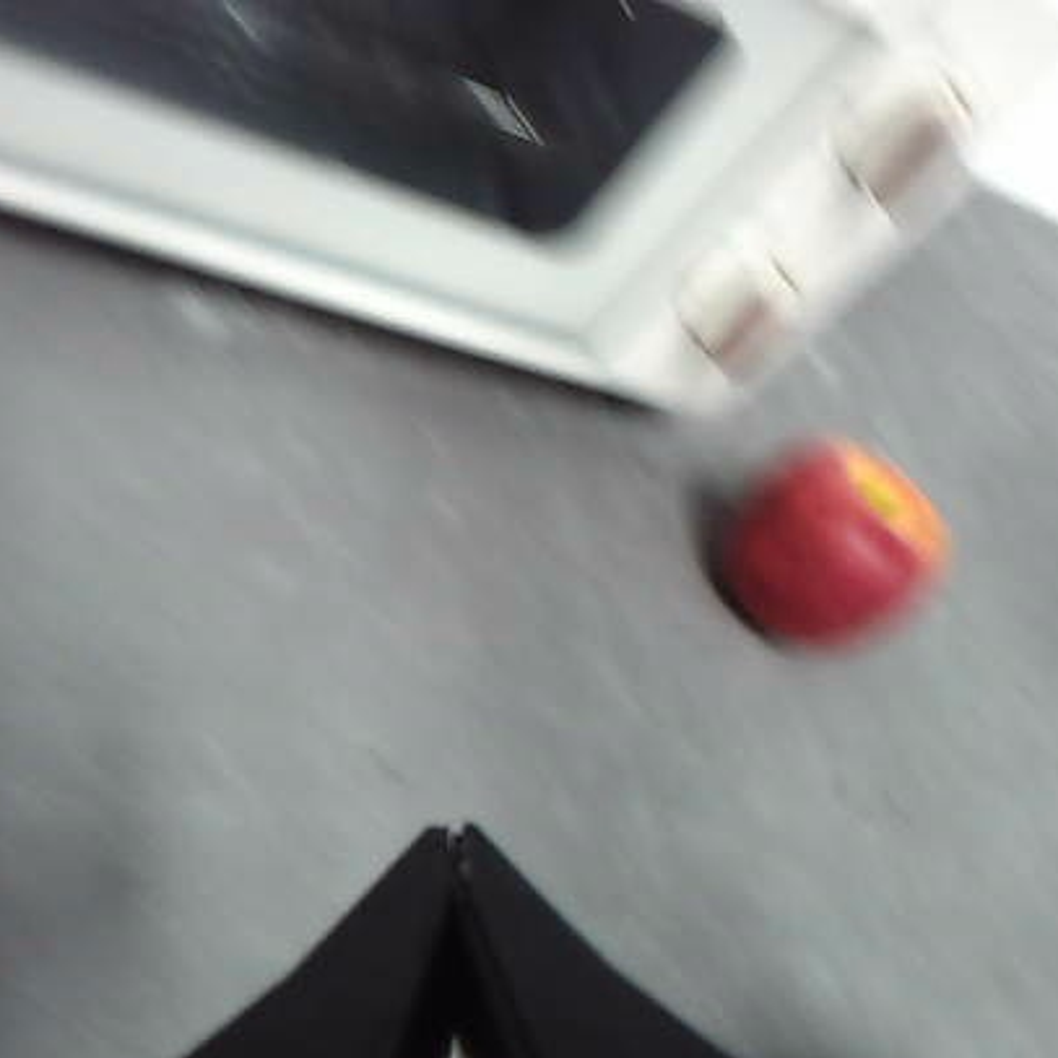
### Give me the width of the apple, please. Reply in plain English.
Close to 0.074 m.

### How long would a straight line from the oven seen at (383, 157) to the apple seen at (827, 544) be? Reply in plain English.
My estimate is 0.200 m.

